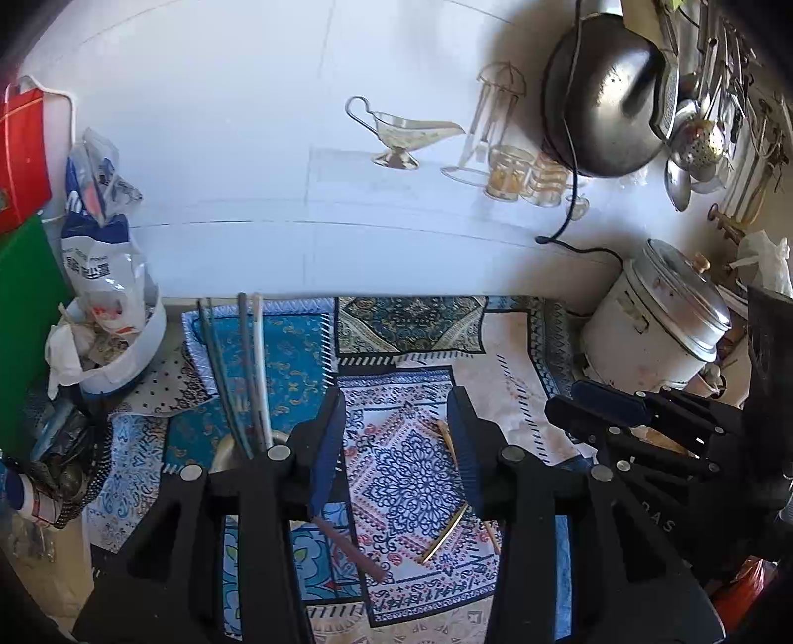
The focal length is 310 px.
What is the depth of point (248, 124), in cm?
24.4
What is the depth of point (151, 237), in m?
0.30
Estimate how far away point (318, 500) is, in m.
0.07
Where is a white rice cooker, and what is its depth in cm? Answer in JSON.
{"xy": [634, 327], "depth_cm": 37.1}
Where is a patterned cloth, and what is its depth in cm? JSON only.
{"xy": [375, 329], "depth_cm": 47.1}
